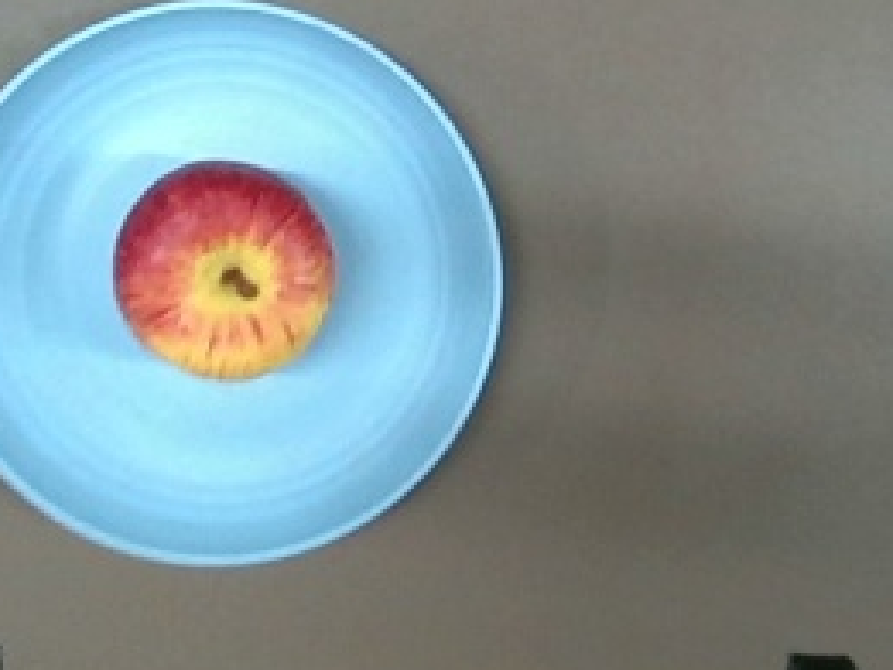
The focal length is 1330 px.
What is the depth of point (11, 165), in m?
0.462
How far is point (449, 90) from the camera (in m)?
0.493
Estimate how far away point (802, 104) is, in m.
0.511
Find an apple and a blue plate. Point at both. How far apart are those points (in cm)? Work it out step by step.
Apple: pixel (220, 258), depth ≈ 42.0 cm
Blue plate: pixel (162, 463), depth ≈ 48.1 cm
Offset in the image plane ≈ 8.3 cm
Depth offset = 48.1 − 42.0 = 6.1 cm
Total distance = √(offset in the image plane² + depth offset²) = √(8.3² + 6.1²) = 10.3 cm
